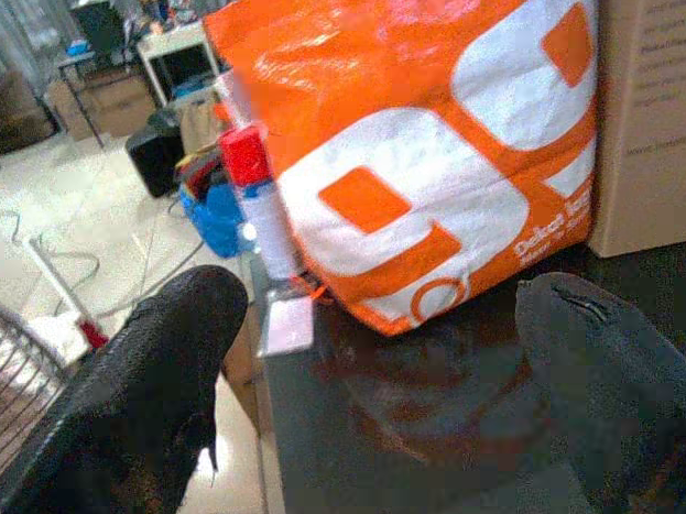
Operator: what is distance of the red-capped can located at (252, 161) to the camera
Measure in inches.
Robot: 17.3 inches
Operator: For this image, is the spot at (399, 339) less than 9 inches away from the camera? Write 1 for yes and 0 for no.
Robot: 0
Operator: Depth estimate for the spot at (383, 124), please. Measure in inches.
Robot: 13.4 inches
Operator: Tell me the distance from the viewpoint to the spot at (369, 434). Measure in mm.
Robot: 375 millimetres
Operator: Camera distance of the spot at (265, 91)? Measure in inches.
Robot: 13.9 inches
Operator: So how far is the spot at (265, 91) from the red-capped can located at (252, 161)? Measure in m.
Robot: 0.099 metres
